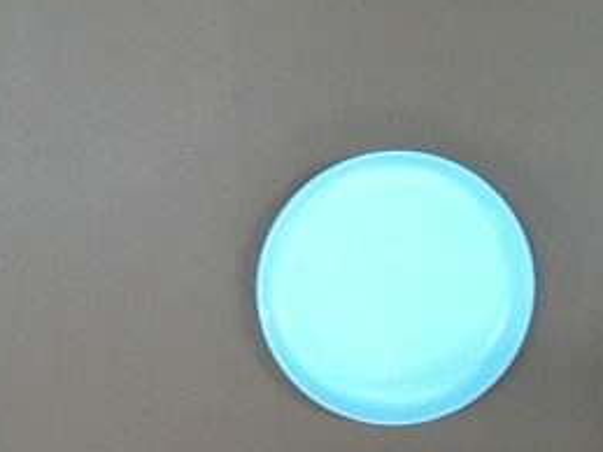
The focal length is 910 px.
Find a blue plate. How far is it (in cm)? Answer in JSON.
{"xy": [399, 266], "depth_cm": 61.9}
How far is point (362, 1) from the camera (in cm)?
60.6
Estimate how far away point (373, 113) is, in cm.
61.5
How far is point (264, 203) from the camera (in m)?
0.63
